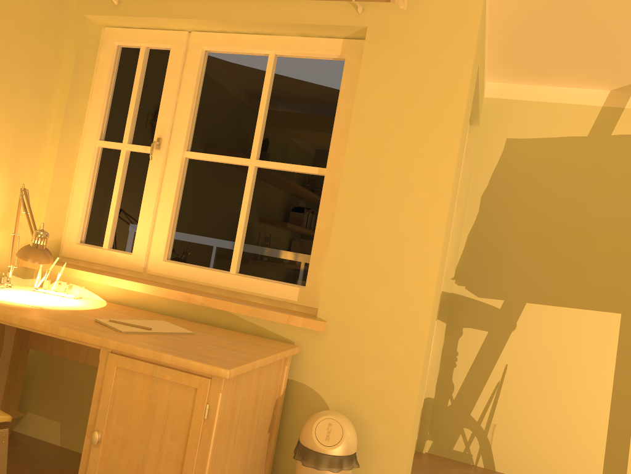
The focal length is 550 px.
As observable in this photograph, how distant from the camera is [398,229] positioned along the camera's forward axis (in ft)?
7.29

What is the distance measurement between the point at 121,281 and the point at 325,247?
953mm

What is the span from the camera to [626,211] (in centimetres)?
324

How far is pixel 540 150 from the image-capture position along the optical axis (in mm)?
3413

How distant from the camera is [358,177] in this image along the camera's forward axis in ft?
7.51

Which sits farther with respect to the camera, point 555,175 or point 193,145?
point 555,175

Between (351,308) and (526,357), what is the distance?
64.4 inches

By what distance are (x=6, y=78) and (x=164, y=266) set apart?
3.62 feet

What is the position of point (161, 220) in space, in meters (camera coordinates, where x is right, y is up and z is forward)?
(-0.76, 0.08, 2.69)

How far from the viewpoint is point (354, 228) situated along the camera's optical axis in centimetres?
228

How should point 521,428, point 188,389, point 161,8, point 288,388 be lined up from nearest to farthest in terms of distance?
point 188,389, point 288,388, point 161,8, point 521,428

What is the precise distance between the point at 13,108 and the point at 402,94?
178cm

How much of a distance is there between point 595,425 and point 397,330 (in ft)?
5.93

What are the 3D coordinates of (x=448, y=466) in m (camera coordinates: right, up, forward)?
(0.79, -1.37, 3.26)

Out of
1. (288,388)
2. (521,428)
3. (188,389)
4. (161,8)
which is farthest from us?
(521,428)

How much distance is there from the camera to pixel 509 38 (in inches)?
113

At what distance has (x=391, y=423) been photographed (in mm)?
2165

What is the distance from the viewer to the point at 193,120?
272cm

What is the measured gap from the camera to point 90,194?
285cm

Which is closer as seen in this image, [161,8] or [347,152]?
[347,152]

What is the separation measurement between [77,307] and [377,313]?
123 cm

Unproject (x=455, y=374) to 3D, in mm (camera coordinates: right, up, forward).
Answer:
(884, -868, 3444)

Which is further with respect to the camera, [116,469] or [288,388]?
[288,388]
